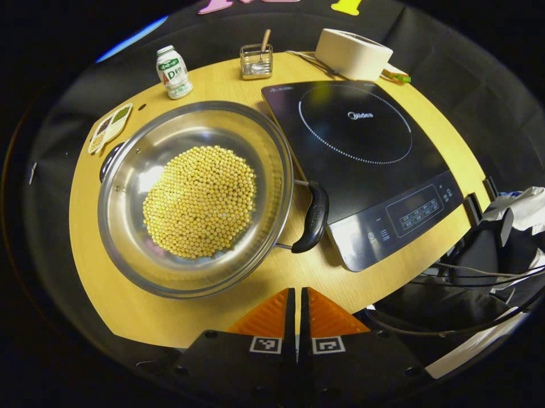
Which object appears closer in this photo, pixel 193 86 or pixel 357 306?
pixel 357 306

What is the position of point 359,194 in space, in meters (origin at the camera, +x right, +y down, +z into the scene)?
(0.101, -0.013, 0.196)

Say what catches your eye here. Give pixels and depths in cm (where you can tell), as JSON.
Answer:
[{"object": "cooktop", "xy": [364, 158], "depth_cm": 21.1}, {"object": "toaster", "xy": [352, 54]}, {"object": "table", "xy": [120, 306]}, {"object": "small glass holder", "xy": [256, 59]}, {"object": "bottle", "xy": [174, 74]}]

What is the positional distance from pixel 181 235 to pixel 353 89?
1.326ft

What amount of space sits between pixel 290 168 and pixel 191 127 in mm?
176

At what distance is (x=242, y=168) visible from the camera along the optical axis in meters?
0.240

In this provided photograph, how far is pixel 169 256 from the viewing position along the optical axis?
8.16 inches

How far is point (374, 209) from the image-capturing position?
19.0 centimetres

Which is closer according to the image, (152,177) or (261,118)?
(261,118)

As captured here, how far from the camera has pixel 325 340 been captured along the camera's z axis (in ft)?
0.193

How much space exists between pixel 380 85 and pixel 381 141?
333mm

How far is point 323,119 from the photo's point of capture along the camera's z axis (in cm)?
23.3

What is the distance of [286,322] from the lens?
8.4 centimetres

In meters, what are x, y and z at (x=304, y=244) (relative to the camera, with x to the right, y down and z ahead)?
(0.027, 0.040, 0.151)

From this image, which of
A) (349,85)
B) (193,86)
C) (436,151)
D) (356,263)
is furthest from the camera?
(193,86)

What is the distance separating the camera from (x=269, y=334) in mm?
72

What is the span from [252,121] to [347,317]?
23.9 cm

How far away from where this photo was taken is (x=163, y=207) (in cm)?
23.0
